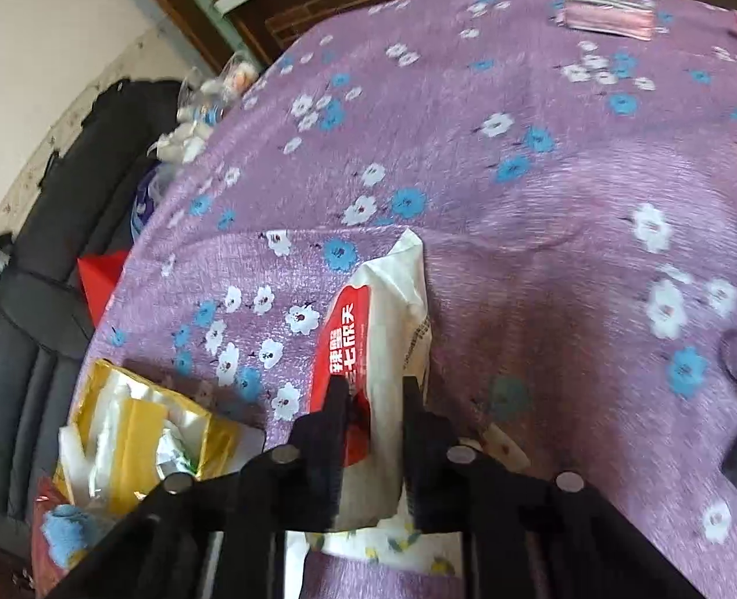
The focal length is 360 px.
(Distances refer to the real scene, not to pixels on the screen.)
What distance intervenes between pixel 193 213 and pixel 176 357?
0.14m

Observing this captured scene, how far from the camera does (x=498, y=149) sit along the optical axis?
0.19 meters

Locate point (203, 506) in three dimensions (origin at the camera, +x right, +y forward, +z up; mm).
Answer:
(-36, 62, -45)

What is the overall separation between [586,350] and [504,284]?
0.05 metres

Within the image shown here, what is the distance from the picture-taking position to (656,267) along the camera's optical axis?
12.4 centimetres

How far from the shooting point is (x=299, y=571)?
131 millimetres

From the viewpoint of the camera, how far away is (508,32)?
252mm

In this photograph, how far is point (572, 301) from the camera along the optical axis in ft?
0.45

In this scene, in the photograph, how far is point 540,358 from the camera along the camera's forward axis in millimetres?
134

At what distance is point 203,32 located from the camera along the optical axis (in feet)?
3.31

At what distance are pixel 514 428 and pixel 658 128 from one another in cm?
20.3

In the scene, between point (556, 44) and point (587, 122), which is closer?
point (587, 122)

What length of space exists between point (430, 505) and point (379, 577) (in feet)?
0.29

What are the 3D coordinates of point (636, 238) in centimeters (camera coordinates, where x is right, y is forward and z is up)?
(12.7, 13.4, 2.8)

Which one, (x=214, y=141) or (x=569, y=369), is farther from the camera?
(x=214, y=141)

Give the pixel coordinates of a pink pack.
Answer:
(609,17)

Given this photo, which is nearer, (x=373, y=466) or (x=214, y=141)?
(x=373, y=466)

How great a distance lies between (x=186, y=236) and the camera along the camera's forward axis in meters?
0.28
